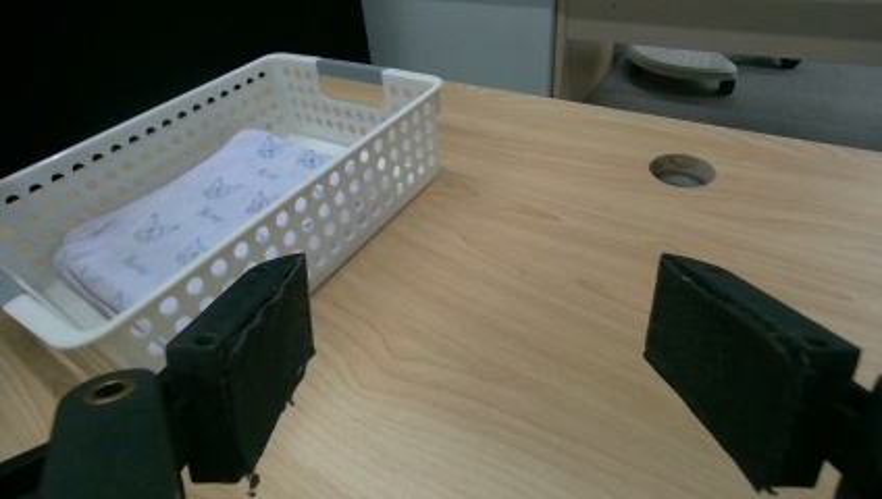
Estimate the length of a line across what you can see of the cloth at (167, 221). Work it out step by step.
True span ≈ 19.0 cm
Edge pixels: (75, 286), (285, 140)
Span in pixels = √((285 − 75)² + (286 − 140)²) = 256 px
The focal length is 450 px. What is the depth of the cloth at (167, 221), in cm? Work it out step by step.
Distance from the camera = focal length × true span / span in pixels = 450 × 19.0 / 256 = 33.4 cm
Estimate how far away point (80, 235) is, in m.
0.339
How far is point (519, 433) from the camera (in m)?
0.223
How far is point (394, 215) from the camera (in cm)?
35.9
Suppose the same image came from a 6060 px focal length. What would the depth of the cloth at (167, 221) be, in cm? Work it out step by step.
Distance from the camera = focal length × true span / span in pixels = 6060 × 19.0 / 256 = 449.8 cm
